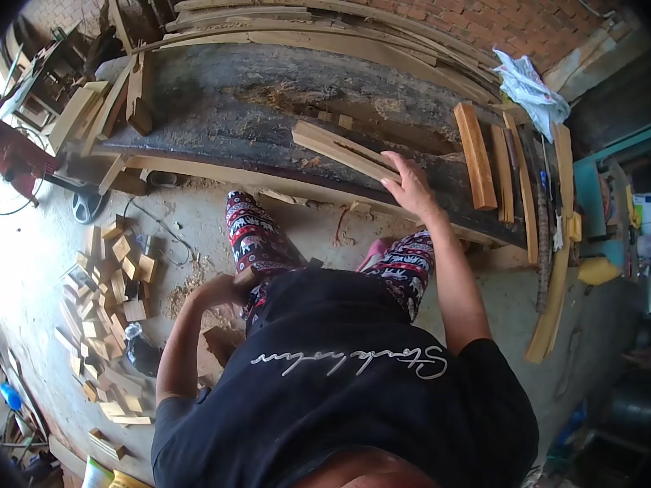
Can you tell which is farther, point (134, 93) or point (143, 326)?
point (143, 326)

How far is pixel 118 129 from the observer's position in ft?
1.534

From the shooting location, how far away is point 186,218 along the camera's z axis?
110.6 centimetres

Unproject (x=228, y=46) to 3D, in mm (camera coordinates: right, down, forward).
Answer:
(-293, -597, 537)

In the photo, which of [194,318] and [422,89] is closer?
[194,318]

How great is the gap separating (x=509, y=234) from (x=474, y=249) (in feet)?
2.005

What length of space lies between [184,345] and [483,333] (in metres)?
0.485

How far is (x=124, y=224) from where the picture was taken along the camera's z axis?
3.528 feet

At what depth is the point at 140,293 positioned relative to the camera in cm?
100.9

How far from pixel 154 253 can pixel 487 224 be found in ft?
4.555

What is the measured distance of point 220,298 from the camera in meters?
0.443

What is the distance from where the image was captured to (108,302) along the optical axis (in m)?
0.952

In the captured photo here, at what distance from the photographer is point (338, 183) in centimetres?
50.9

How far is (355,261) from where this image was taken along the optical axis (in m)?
1.170

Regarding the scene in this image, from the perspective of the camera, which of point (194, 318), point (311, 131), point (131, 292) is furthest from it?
point (131, 292)

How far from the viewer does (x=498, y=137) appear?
21.35 inches

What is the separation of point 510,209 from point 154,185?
5.039 ft

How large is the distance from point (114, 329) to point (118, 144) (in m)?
1.048

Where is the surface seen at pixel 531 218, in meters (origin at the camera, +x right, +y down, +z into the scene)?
(0.570, -0.070, 0.517)

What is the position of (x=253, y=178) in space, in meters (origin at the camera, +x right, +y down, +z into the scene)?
(-0.220, -0.199, 0.727)

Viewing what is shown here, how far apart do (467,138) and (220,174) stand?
28.55 inches

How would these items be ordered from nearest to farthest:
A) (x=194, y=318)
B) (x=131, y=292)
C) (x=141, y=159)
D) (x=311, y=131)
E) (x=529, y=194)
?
(x=194, y=318), (x=311, y=131), (x=529, y=194), (x=141, y=159), (x=131, y=292)

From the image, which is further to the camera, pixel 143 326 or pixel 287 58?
pixel 143 326
